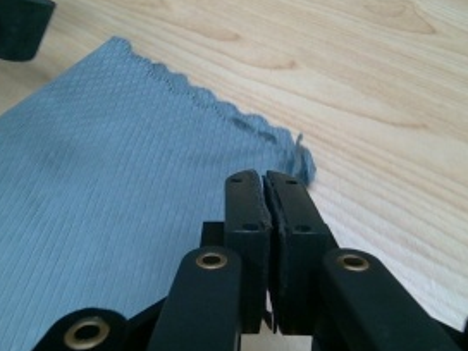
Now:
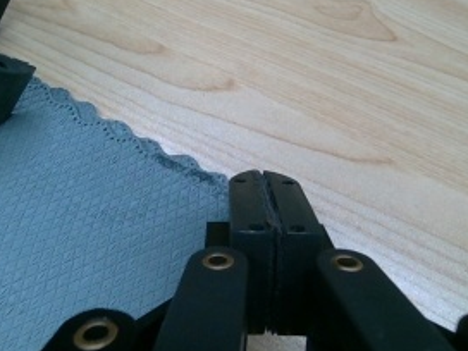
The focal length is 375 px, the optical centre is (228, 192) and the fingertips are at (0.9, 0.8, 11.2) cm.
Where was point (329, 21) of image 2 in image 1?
[376, 17]
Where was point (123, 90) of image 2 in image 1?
[208, 67]
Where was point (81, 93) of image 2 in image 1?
[174, 68]
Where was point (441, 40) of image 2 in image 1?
out of view
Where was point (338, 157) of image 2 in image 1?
[380, 121]
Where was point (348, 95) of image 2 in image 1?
[391, 75]
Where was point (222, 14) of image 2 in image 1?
[287, 11]
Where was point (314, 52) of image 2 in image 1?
[362, 41]
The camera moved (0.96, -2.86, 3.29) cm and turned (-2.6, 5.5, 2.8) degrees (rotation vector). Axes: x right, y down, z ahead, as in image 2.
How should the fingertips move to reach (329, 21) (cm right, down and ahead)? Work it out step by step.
In image 1: (376, 17)
Lens distortion: small
Corrected for the turn = (376, 17) rotated by (2.6, -5.5, -2.8) degrees = (330, -4)
Disparity in y = -4 - 21 = -25 px
Pixels from centre = -4 - 192 = -196 px
Depth = (focal length * move down - pixels from centre * move ahead) / disparity = (375 * (-2.86) - (-196) * 3.29) / (-25) = (-1072.5 - (-644.84)) / (-25) = -427.66 / (-25) = 17.1 cm
Right of the camera = (x - centre x) * depth / focal length = (329 - 228) * 17.1 / 375 = 4.6 cm
Down from the camera = (y - centre y) * depth / focal length = (21 - 192) * 17.1 / 375 = -7.8 cm
From the fingertips = (right, down, depth) - fingertips = (4.6, -7.8, 17.1) - (0.9, 0.8, 11.2) = (3.7, -8.6, 5.9) cm
Would closing now pinch that exact spot? no
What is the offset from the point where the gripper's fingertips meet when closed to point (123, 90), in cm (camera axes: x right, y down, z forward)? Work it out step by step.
In image 1: (208, 67)
Lens distortion: small
Corrected for the turn = (208, 67) rotated by (2.6, -5.5, -2.8) degrees = (164, 48)
Disparity in y = 48 - 90 = -42 px
Pixels from centre = 48 - 192 = -144 px
Depth = (focal length * move down - pixels from centre * move ahead) / disparity = (375 * (-2.86) - (-144) * 3.29) / (-42) = (-1072.5 - (-473.76)) / (-42) = -598.74 / (-42) = 14.3 cm
Right of the camera = (x - centre x) * depth / focal length = (123 - 228) * 14.3 / 375 = -4.0 cm
Down from the camera = (y - centre y) * depth / focal length = (90 - 192) * 14.3 / 375 = -3.9 cm
From the fingertips = (right, down, depth) - fingertips = (-4.0, -3.9, 14.3) - (0.9, 0.8, 11.2) = (-4.9, -4.7, 3.1) cm
Would closing now pinch that exact spot? no
